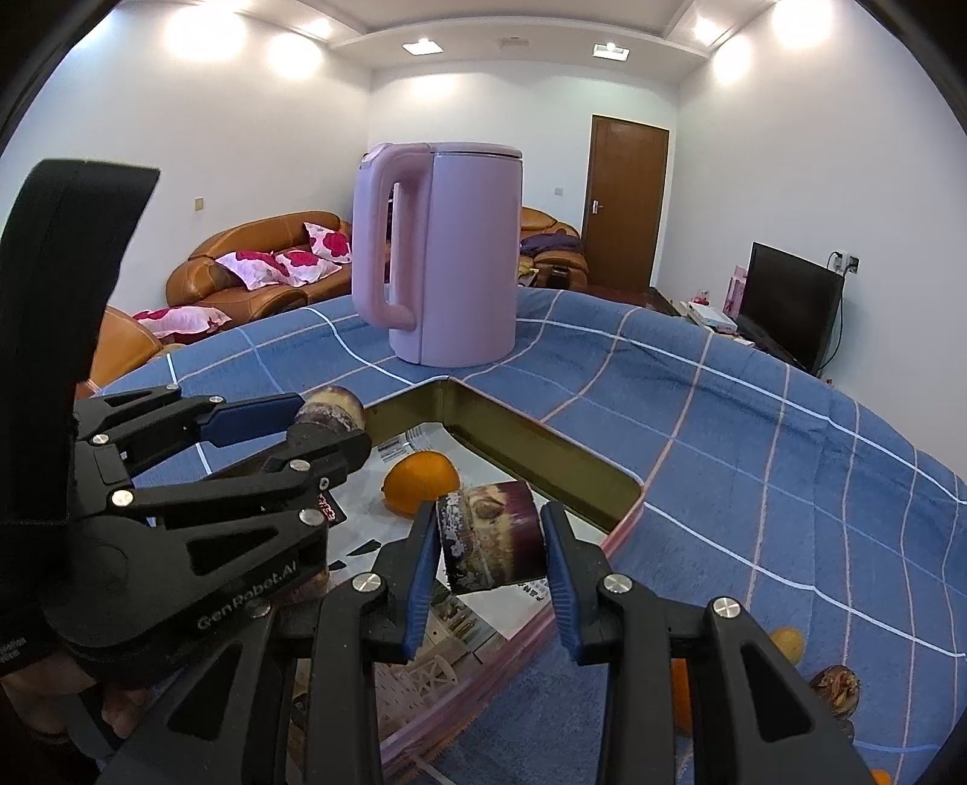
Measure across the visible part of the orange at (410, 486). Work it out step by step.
Actual size ≈ 4.2 cm
Opposite edges: (384, 503), (451, 461)
Size in the image = sqrt((451 - 384)^2 + (503 - 461)^2) = 79 px
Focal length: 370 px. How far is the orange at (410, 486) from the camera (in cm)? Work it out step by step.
Distance = focal length * actual size / size in the image = 370 * 4.2 / 79 = 19.7 cm
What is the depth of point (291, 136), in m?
2.287
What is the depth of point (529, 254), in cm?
313.1
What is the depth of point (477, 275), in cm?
31.9
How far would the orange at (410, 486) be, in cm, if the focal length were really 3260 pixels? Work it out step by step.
Distance = focal length * actual size / size in the image = 3260 * 4.2 / 79 = 173.3 cm
